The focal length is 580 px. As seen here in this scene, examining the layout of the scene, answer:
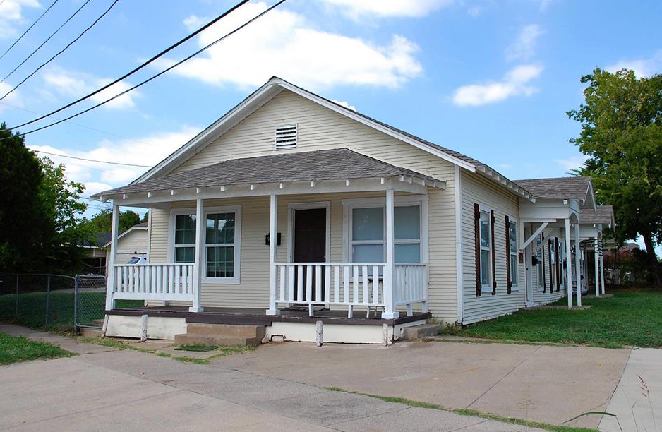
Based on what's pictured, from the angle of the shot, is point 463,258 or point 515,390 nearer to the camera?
point 515,390

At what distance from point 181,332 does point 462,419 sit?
739cm

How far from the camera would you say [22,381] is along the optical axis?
27.0 feet

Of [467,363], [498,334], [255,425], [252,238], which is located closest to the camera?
[255,425]

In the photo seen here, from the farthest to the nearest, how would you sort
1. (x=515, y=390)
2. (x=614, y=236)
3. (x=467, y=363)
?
(x=614, y=236) > (x=467, y=363) > (x=515, y=390)

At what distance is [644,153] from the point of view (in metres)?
26.6

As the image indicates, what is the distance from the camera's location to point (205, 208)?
540 inches

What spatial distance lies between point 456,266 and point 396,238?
53.6 inches

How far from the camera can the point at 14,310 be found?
53.4 ft

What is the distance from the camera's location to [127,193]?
40.7ft

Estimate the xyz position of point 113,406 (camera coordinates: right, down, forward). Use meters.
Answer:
(-2.41, 2.12, 6.46)

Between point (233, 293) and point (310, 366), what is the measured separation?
5.31 meters

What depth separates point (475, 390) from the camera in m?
6.60

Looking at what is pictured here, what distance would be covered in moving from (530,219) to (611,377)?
9649mm

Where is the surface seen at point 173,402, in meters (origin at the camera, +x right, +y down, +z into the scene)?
(-1.76, 2.09, 6.50)

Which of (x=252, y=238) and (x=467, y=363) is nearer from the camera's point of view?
(x=467, y=363)

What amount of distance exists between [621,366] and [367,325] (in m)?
4.03

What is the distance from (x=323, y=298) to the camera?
473 inches

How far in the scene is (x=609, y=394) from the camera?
20.5ft

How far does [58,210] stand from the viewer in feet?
119

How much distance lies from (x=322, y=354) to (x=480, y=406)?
3.77 m

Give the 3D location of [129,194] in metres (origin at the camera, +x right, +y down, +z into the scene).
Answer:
(-4.32, -0.46, 12.47)

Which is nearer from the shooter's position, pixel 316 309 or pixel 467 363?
pixel 467 363
